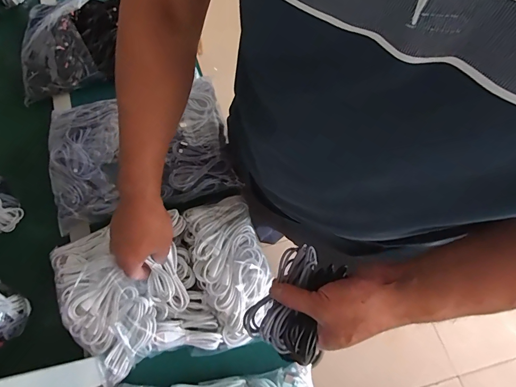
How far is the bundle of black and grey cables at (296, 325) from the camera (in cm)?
37.8
